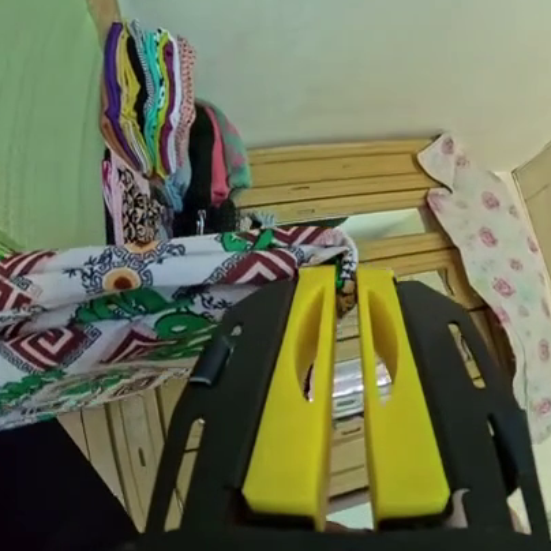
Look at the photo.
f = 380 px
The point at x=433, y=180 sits 223.8 cm from the camera.
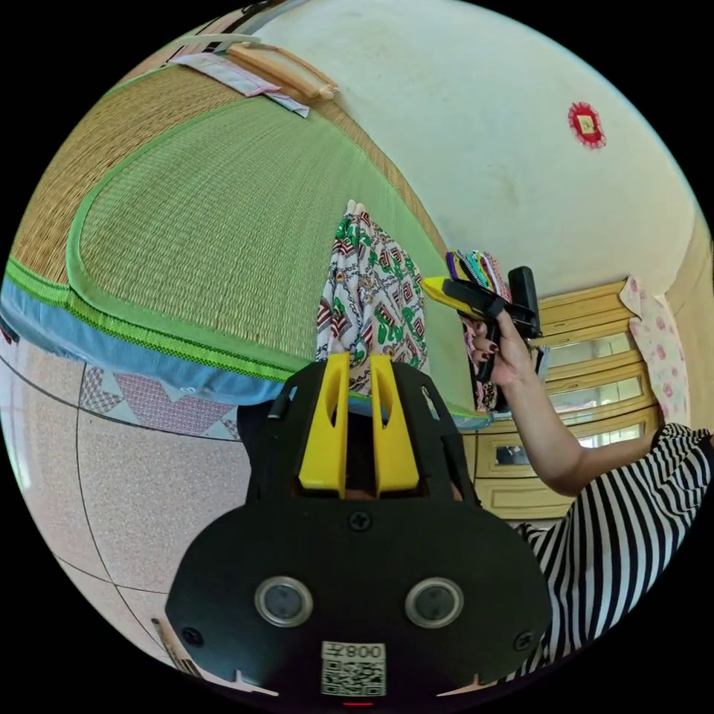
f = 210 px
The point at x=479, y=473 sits 163.2 cm from the camera.
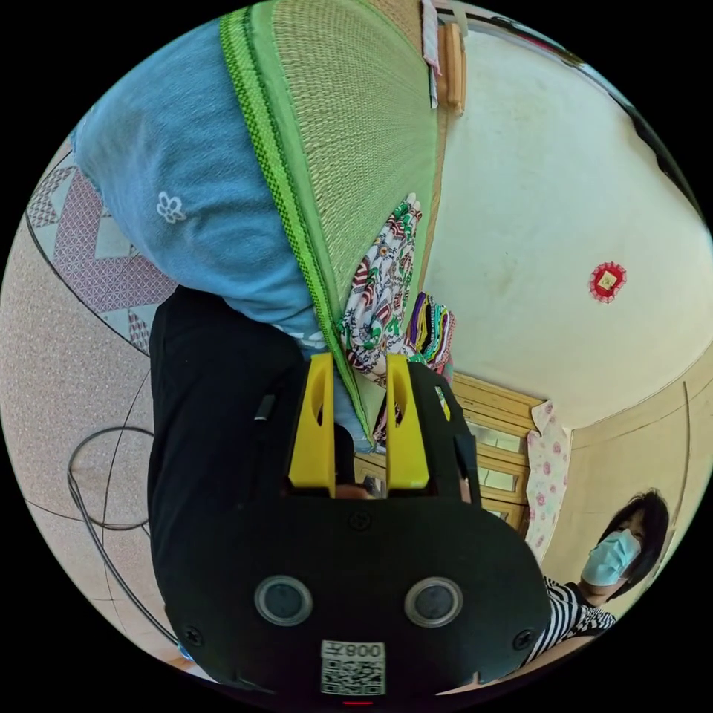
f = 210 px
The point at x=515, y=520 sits 138.8 cm from the camera.
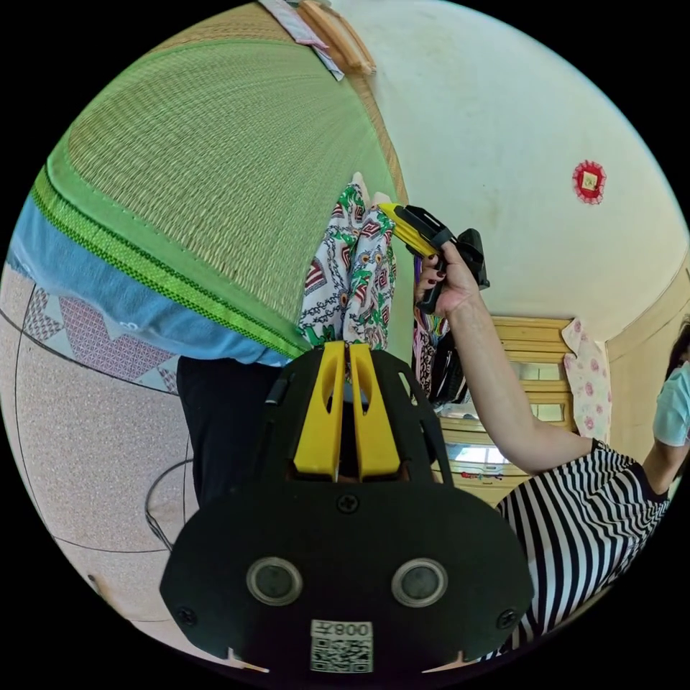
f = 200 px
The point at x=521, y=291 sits 138.1 cm from the camera.
